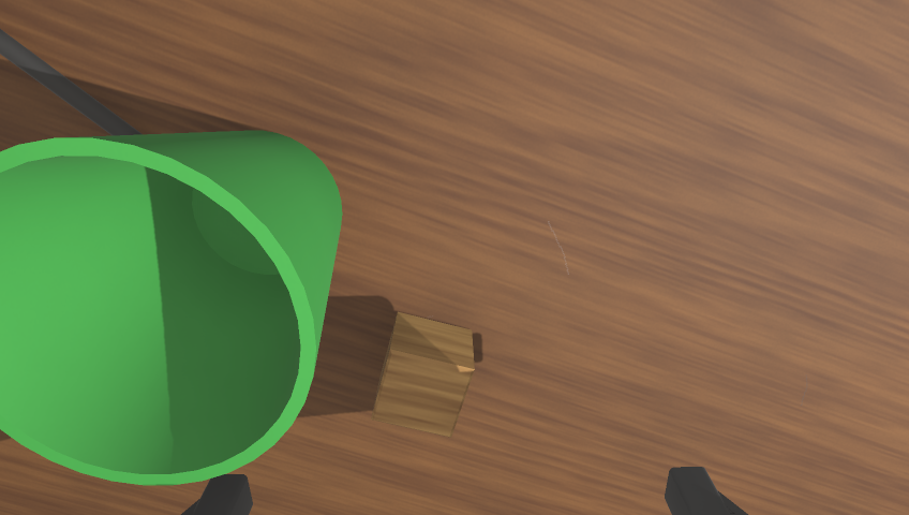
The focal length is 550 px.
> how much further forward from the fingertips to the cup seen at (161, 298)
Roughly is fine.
Around 3 centimetres.
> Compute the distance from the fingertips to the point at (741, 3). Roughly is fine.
Around 16 centimetres.
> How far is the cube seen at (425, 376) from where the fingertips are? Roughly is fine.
Around 4 centimetres.
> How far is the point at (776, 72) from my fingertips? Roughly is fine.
Around 16 centimetres.
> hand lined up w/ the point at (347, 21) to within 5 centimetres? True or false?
False.
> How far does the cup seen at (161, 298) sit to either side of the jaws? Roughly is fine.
Left 9 centimetres.
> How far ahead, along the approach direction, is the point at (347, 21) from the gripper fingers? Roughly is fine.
Around 7 centimetres.
